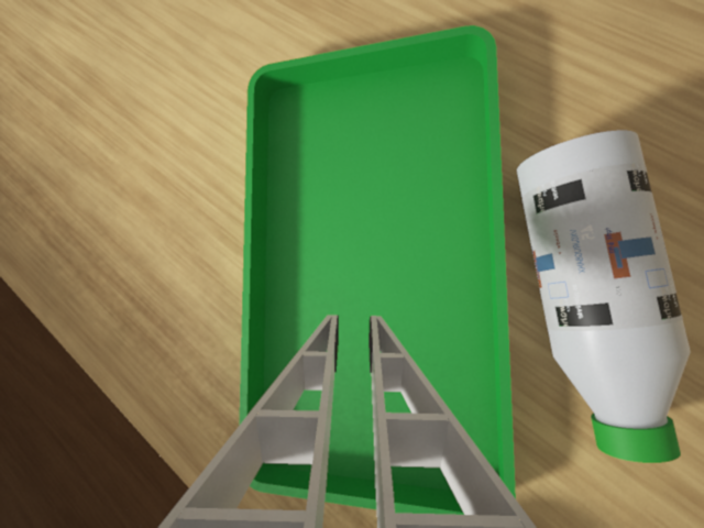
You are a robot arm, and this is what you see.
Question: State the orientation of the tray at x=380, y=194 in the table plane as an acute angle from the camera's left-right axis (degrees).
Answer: 90°

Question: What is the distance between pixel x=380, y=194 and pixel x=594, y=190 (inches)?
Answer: 4 in

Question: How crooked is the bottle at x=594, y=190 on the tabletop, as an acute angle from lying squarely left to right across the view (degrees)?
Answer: 82°

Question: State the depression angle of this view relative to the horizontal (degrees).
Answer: 74°

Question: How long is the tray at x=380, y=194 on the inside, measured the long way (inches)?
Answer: 10 in

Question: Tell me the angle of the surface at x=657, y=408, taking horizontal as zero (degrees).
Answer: 32°

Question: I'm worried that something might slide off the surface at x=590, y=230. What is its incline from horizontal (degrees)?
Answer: 19°

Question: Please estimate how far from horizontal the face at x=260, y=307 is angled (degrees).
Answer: 88°

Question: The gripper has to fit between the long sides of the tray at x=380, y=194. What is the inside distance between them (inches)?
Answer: 6 in

